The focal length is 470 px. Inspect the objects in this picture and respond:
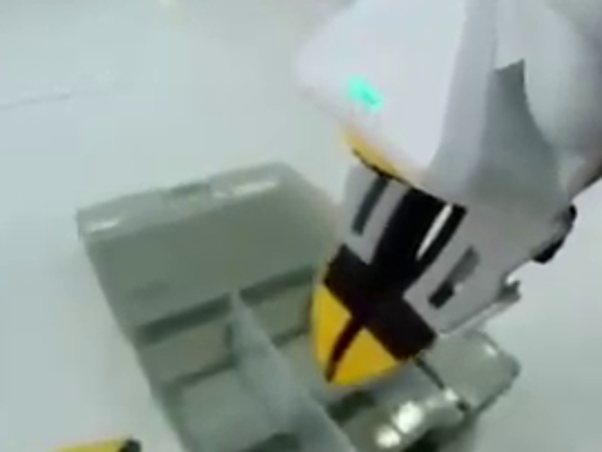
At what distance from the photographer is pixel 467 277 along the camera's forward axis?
0.503ft

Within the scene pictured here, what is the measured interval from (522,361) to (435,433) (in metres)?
0.130

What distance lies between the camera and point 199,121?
46.1 centimetres

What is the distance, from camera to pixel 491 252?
14.5 centimetres

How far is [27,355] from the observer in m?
0.233

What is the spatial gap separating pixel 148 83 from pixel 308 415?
0.440 meters

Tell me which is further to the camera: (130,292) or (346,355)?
(130,292)

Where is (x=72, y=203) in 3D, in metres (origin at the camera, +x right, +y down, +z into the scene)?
(-0.178, -0.018, 0.335)

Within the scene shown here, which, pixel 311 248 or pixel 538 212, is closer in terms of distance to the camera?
pixel 538 212

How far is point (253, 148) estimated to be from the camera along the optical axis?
43.6cm

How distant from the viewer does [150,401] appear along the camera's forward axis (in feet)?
0.752

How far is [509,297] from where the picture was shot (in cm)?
15.2

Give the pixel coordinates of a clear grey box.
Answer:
(235, 372)

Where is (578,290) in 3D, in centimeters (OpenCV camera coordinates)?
(23.6, 5.5, 35.3)

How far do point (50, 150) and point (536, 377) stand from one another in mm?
435

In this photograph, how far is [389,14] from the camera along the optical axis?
0.092 meters

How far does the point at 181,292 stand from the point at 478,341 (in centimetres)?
16.6

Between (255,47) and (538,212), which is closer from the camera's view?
(538,212)
